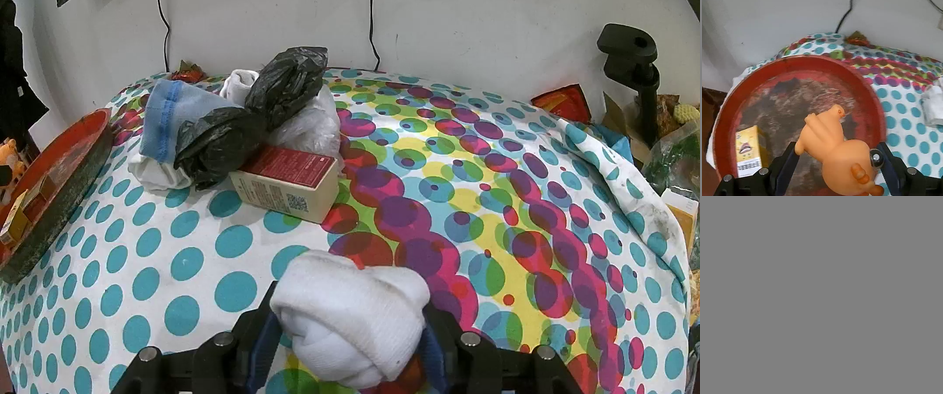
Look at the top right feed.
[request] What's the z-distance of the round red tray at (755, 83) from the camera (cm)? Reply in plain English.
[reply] The round red tray at (755, 83) is at a depth of 30.5 centimetres.
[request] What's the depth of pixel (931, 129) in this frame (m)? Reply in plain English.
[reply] Relative to the camera, pixel (931, 129) sits at a depth of 0.195 metres.
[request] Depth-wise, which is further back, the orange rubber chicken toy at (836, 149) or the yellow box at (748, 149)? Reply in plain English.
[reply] For the orange rubber chicken toy at (836, 149) versus the yellow box at (748, 149), the deeper object is the yellow box.
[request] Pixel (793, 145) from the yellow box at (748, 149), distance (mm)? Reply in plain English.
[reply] The real-world distance between pixel (793, 145) and the yellow box at (748, 149) is approximately 139 millimetres.
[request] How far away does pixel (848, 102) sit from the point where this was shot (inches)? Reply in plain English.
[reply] From the lens, pixel (848, 102) is about 10.0 inches away.
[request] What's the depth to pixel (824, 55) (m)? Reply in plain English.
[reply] Pixel (824, 55) has a depth from the camera of 0.323 metres.
